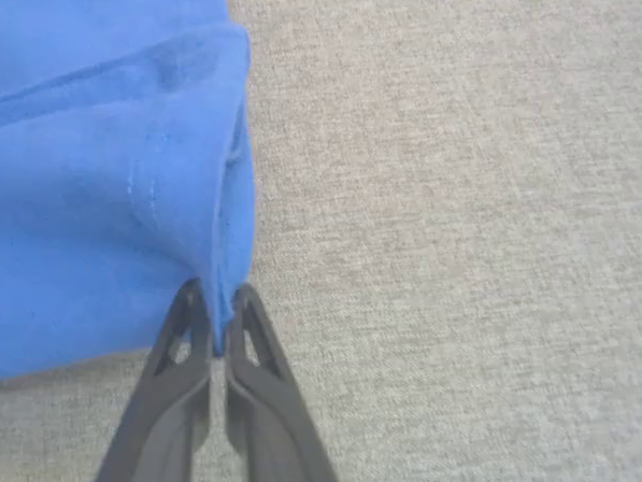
Which of the two, the spot at pixel 300,319 or the spot at pixel 482,187, is further from the camera?
1: the spot at pixel 300,319
2: the spot at pixel 482,187
2

I'm checking: the spot at pixel 587,293 further than 8 cm from the camera?
1: No
2: Yes
2

How far off is the spot at pixel 514,188 from whoever took this picture?
1: 46.4 cm
2: 29.0 cm
3: 18.1 cm
3

Distance of the spot at pixel 496,43 from the lens?
1: 20.6 cm
2: 35.6 cm
1

What's the camera's distance to the spot at pixel 425,468?
1: 7.3 cm
2: 57.1 cm
3: 28.8 cm
4: 14.5 cm
4

Tell me the distance from the camera to the spot at pixel 360,360.
1: 7.1 cm
2: 15.2 cm
3: 70.2 cm
4: 32.7 cm
2

need distance the spot at pixel 360,360 to the spot at pixel 425,468
1: 3.1 cm
2: 1.1 cm
3: 1.8 cm
4: 0.6 cm
1

